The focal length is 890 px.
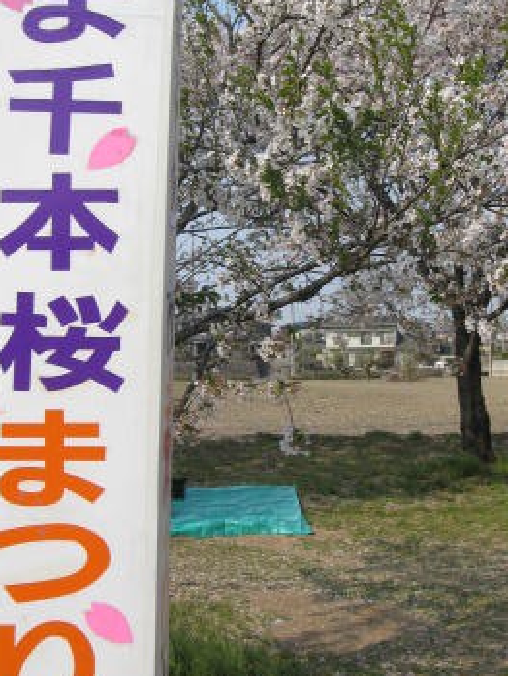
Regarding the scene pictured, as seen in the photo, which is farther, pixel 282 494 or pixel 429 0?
pixel 282 494

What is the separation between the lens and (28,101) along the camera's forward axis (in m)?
2.39

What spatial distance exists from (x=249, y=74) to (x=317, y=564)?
173 inches

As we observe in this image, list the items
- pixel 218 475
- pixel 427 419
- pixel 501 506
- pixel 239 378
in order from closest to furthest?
pixel 239 378 < pixel 501 506 < pixel 218 475 < pixel 427 419

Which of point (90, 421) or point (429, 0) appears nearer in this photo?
point (90, 421)

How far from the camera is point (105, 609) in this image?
7.72 feet

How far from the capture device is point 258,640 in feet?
18.5

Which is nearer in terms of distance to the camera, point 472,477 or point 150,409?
point 150,409

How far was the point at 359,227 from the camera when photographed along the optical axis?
4684 millimetres

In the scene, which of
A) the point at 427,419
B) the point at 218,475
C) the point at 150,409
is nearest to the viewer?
the point at 150,409

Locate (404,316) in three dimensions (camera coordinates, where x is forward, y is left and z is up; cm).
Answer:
(838, -142, 20)

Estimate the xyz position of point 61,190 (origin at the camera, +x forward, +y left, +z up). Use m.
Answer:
(2.36, 0.51, 0.39)

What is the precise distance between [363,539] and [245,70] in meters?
5.15

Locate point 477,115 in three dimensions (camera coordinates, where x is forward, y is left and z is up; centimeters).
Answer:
(439, -113, 112)

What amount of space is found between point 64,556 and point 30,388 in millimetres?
439

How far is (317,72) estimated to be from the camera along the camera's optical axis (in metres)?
4.97

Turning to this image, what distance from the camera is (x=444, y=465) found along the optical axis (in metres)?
11.7

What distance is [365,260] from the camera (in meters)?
4.70

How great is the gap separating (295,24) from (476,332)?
645 cm

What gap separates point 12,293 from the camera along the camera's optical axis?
92.8 inches

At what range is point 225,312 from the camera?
16.3ft

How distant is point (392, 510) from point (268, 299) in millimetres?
5557

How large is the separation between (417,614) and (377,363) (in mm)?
2825
